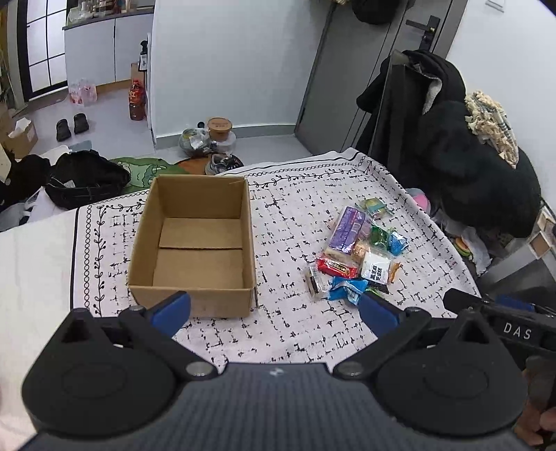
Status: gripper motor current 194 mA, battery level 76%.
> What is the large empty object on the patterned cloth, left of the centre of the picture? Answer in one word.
Box
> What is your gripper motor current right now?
My gripper motor current is 194 mA.
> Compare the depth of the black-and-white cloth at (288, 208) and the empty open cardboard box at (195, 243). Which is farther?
black-and-white cloth
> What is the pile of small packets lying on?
The small packets are lying on a white cloth with a black pattern.
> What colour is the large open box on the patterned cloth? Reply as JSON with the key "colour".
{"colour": "brown"}
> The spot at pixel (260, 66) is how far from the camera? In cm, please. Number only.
120.9
